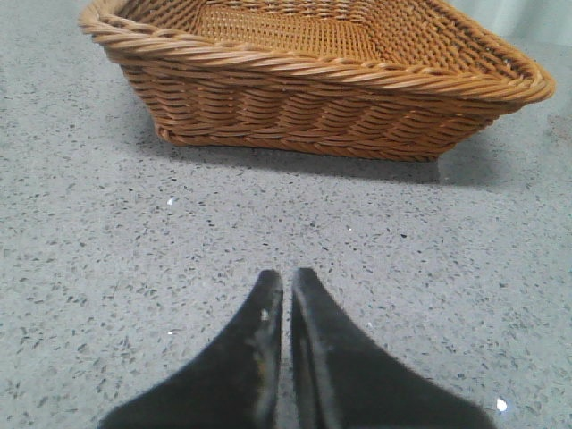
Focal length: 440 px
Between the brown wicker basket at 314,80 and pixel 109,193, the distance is 108 millimetres.
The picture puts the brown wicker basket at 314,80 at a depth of 202 millimetres.
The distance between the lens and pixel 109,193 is 206 millimetres.
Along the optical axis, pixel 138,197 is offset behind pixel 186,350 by 59 millimetres.
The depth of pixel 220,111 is 225 millimetres.
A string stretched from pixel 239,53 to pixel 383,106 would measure 77 millimetres.
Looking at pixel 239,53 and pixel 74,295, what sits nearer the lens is pixel 74,295.
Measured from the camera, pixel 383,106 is 222 millimetres away.
